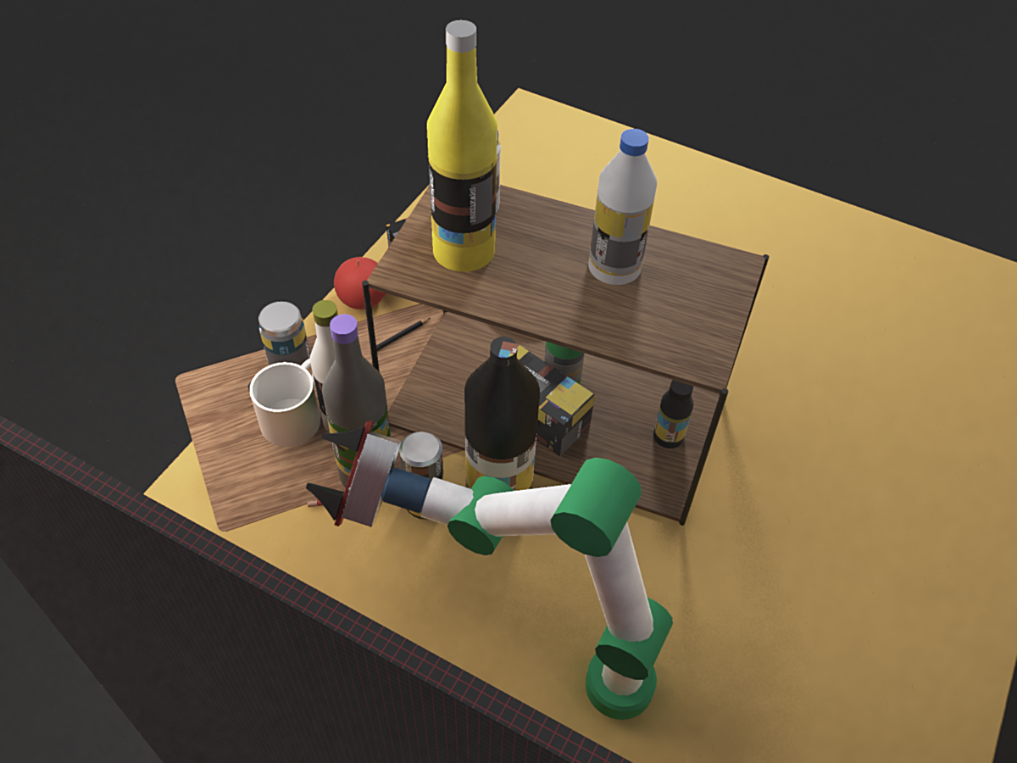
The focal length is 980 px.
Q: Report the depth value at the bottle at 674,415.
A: 131 centimetres
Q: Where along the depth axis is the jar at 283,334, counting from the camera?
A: 137 centimetres
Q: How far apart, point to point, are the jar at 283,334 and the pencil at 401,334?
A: 19 centimetres
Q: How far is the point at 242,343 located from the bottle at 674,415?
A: 139 centimetres
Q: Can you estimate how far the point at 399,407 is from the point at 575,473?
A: 27 centimetres
